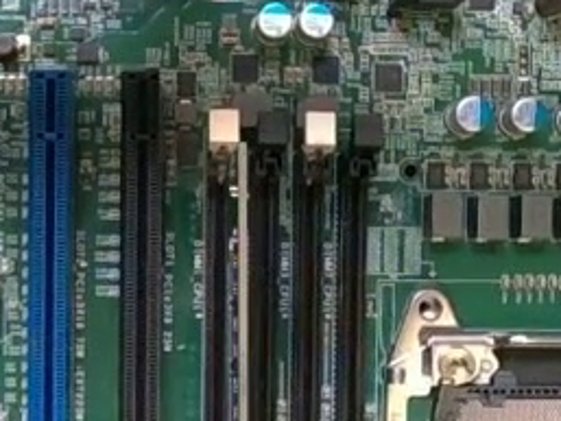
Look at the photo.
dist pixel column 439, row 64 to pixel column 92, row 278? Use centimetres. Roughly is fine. 10 centimetres.
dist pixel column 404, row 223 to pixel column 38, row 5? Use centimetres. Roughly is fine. 10 centimetres.
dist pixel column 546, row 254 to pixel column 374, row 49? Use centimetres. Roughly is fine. 6 centimetres.
